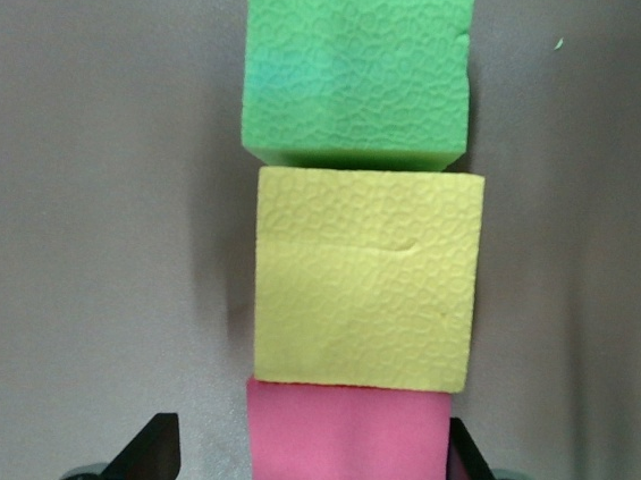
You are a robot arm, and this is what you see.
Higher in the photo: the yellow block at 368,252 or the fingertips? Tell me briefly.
In the photo, the yellow block at 368,252 appears higher than the fingertips.
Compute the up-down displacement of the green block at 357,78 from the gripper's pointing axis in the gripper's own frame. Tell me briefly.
Roughly 4.6 inches up.
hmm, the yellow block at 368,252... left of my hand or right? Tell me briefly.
It's right for the yellow block at 368,252.
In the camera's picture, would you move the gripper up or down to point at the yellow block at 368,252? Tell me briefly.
That's a move up.
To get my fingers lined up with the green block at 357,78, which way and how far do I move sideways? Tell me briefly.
That's 0.6 inches to the right.
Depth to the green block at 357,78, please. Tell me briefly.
Roughly 4.5 inches from the viewpoint.
